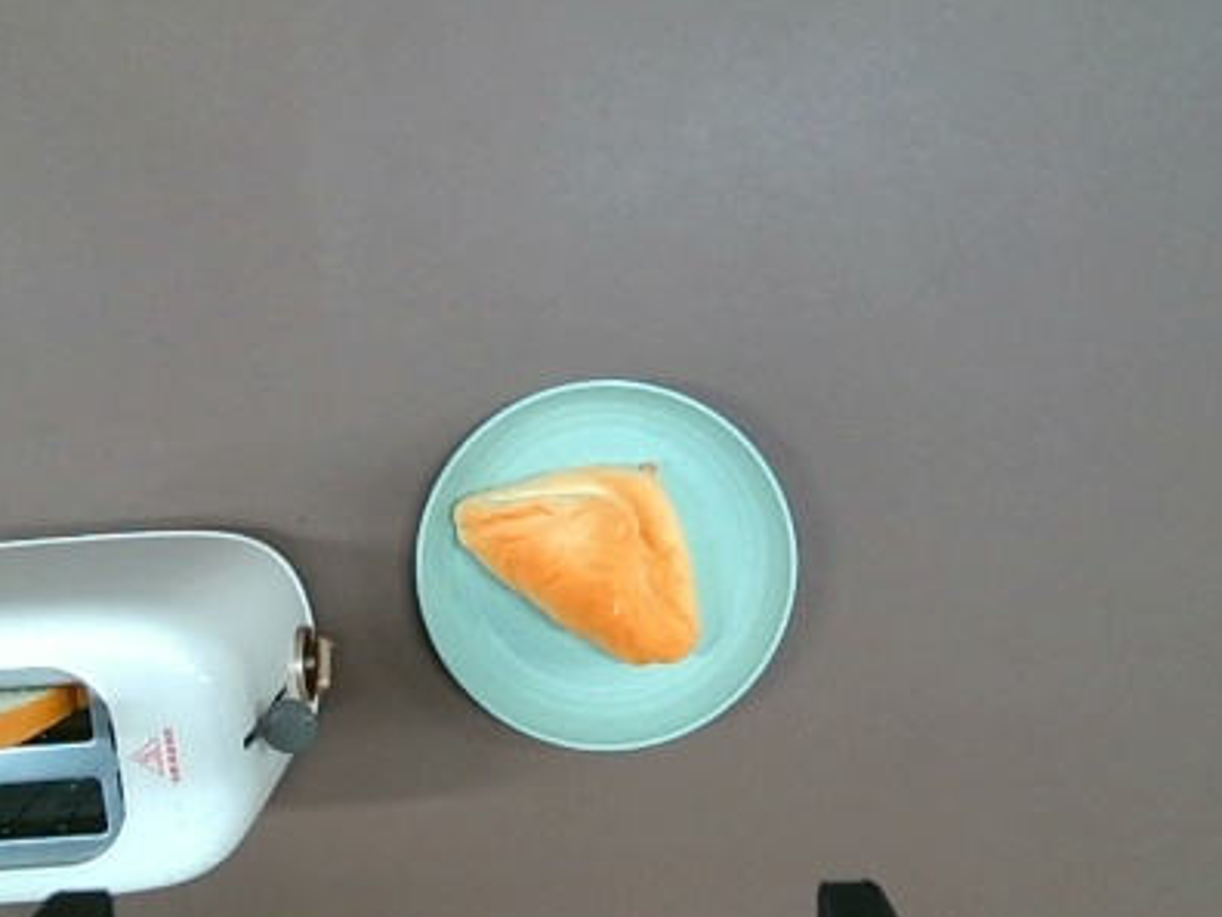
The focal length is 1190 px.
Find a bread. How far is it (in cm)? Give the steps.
Pixel: (590, 541)
Opposite edges: (556, 474), (599, 645)
Apparent size = sqrt((599 - 556)^2 + (645 - 474)^2) = 176 px
Actual size: about 9.1 cm
Distance from the camera = focal length * actual size / apparent size = 1190 * 9.1 / 176 = 61.5 cm
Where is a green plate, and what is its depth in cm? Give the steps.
Pixel: (529, 668)
Opposite edges: (418, 565), (794, 565)
Apparent size = 794 - 418 = 376 px
Actual size: about 20.0 cm
Distance from the camera = focal length * actual size / apparent size = 1190 * 20.0 / 376 = 63.3 cm
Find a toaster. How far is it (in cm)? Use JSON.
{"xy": [186, 649], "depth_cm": 49.9}
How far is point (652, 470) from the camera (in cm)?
63.3
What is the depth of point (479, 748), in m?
0.667
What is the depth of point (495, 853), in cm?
67.7
